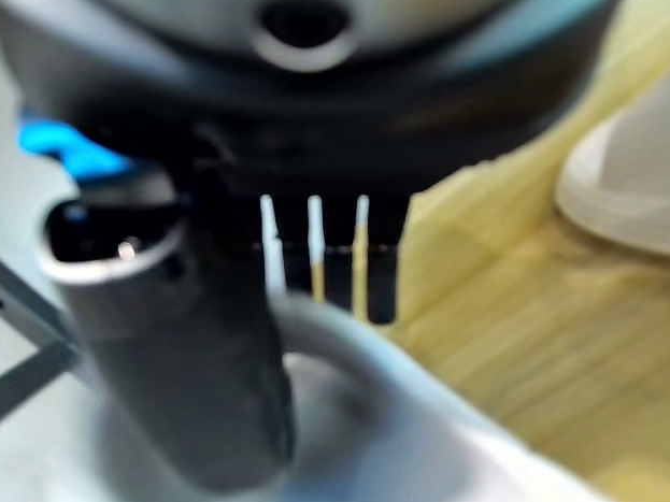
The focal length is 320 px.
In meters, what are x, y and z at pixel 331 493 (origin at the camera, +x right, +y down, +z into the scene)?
(-0.001, 0.075, 0.097)

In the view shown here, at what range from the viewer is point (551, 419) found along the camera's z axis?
0.122m

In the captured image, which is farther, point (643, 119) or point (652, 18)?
point (652, 18)

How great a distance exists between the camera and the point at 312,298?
13.4 centimetres

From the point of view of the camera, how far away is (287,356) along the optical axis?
5.50 inches

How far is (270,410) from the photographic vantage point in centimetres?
7.4

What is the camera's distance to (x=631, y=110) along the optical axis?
14.1 centimetres

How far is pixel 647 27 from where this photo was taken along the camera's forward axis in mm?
176

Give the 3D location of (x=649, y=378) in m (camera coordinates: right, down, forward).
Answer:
(0.108, 0.044, 0.108)

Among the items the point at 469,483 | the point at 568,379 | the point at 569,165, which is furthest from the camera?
the point at 569,165

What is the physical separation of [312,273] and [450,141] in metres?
0.085

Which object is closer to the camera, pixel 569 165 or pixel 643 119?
pixel 643 119

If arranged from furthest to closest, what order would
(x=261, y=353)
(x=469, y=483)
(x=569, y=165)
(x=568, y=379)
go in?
(x=569, y=165), (x=568, y=379), (x=469, y=483), (x=261, y=353)

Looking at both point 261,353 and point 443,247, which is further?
point 443,247

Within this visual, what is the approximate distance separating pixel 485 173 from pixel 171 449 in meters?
0.191

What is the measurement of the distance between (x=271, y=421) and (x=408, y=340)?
0.135m

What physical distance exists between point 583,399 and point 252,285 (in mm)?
131

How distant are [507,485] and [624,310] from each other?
83 millimetres

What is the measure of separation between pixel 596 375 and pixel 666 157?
0.083 m

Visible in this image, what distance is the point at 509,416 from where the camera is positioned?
132mm

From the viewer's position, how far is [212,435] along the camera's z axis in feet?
0.222

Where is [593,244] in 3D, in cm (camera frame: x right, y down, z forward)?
(12.8, -0.3, 16.0)

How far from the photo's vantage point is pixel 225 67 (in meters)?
0.040
